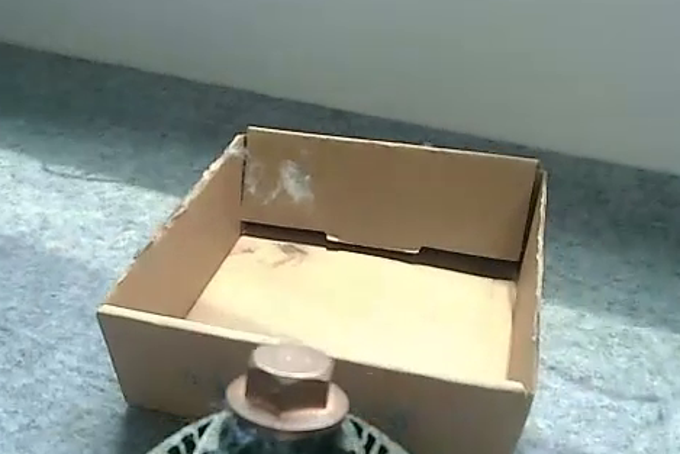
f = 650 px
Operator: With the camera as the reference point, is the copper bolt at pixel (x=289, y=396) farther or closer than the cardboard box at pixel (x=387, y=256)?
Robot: closer
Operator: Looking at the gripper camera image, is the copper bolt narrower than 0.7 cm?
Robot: no
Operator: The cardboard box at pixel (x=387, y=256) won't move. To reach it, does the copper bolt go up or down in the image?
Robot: up
